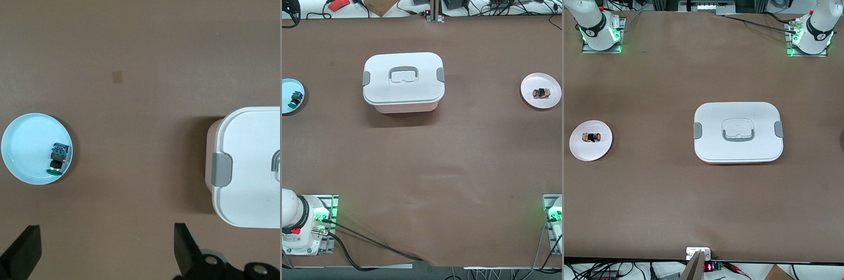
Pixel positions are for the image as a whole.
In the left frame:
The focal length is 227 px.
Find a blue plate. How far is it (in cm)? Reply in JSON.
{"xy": [28, 146], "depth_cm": 58.8}
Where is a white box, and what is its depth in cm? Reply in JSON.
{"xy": [261, 175], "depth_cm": 42.7}
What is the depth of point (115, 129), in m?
0.578
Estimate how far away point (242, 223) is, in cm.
43.8
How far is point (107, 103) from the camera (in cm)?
57.0
